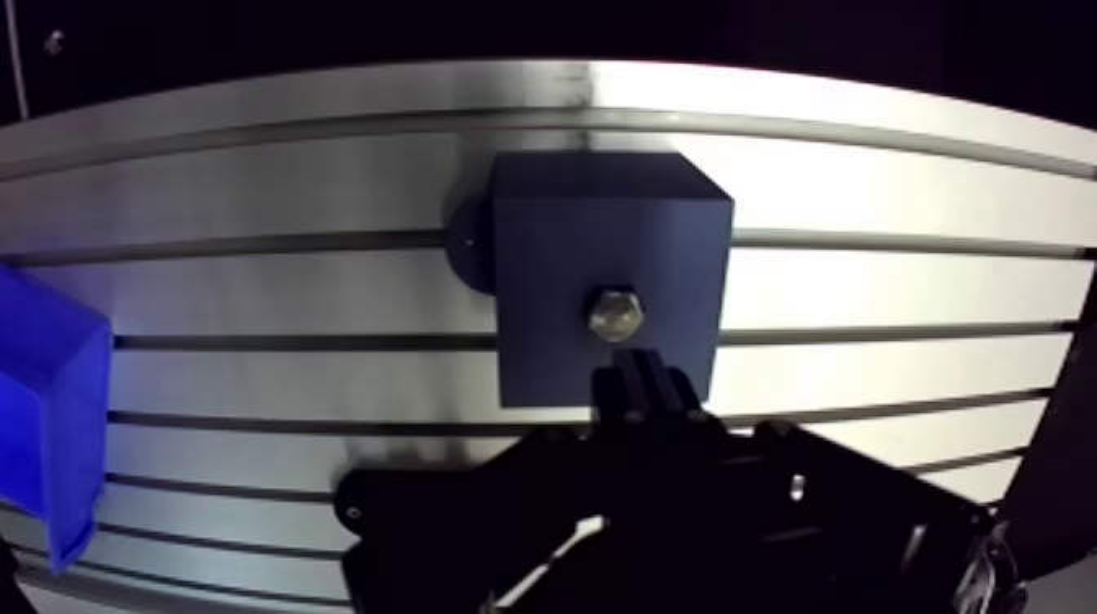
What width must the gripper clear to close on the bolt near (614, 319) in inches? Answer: Roughly 0.6in.
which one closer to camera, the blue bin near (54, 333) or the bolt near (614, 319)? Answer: The bolt.
